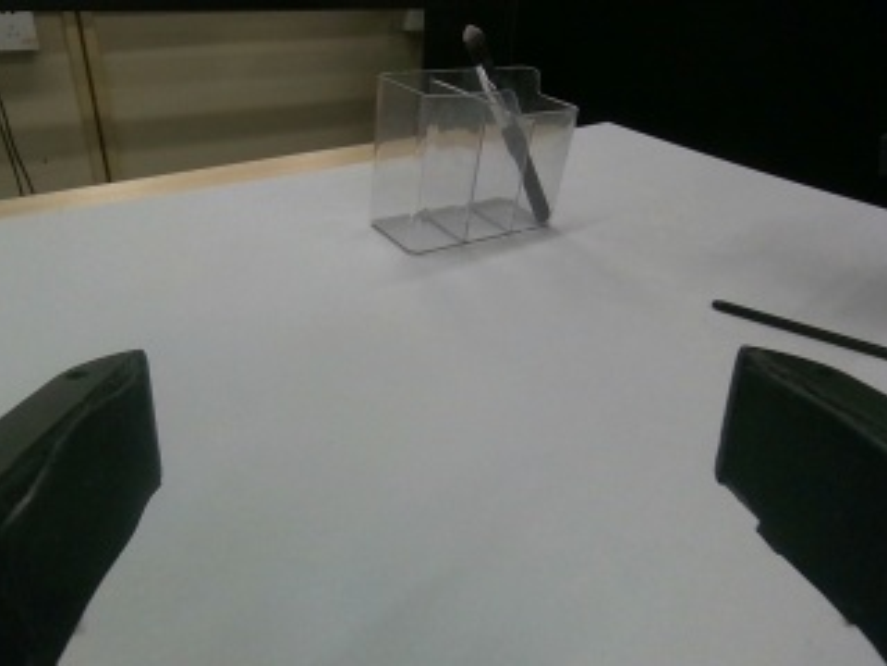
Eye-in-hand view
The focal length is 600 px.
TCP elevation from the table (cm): 10.8
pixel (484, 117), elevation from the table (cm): 8.6
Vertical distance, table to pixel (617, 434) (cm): 0.0
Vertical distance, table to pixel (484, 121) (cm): 8.3
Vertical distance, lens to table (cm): 17.8
